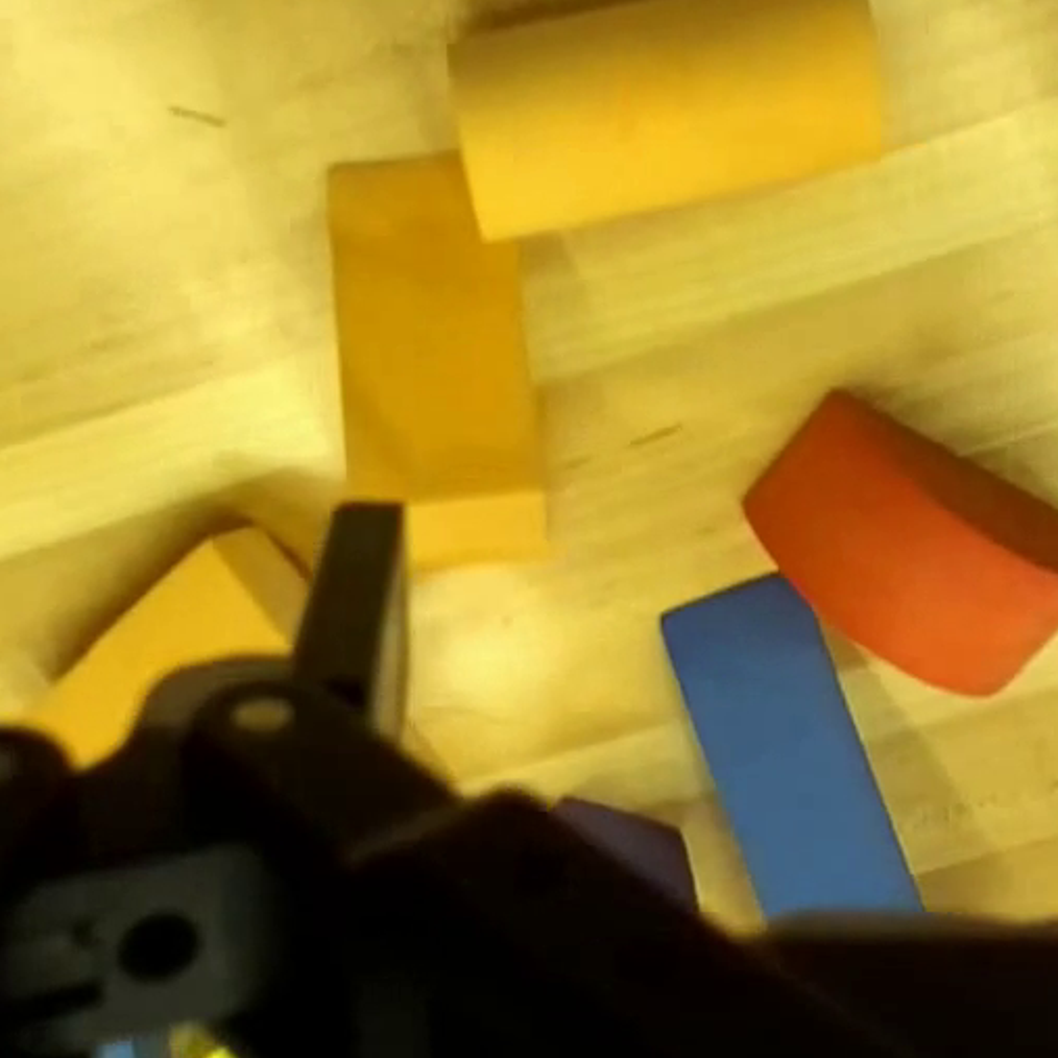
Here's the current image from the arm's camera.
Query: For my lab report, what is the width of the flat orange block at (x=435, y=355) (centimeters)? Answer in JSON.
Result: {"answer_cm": 3.7}
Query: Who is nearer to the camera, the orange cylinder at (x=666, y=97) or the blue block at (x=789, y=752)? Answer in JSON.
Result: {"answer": "orange cylinder"}
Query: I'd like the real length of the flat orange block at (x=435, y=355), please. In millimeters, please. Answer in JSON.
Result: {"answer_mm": 81}
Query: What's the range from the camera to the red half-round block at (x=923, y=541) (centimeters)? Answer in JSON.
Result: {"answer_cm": 32.0}
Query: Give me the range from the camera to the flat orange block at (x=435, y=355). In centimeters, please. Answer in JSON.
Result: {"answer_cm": 29.4}
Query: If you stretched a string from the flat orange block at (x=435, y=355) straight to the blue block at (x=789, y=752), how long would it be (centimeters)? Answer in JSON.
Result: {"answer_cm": 14.1}
